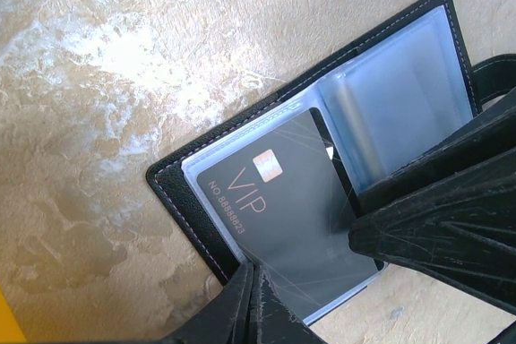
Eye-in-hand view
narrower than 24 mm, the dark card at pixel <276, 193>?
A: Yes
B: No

B

